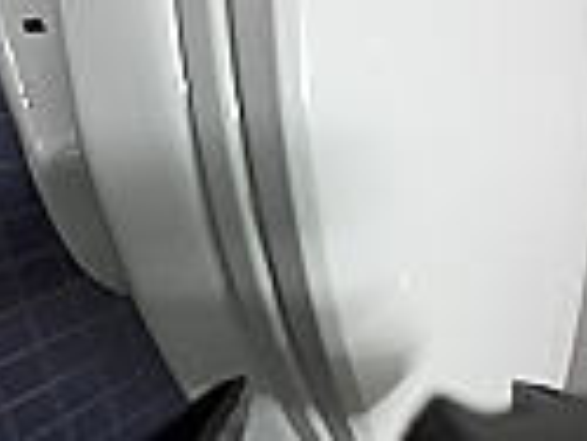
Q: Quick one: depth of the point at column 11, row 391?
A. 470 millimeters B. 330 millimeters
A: A
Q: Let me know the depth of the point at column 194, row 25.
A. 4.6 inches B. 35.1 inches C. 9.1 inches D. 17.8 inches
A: A
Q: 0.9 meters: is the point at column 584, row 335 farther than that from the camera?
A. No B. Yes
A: A
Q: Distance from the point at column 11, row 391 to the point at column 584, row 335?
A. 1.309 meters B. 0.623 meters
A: B
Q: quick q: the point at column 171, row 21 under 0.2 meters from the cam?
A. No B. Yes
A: B
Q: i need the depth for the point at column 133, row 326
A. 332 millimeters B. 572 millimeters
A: B
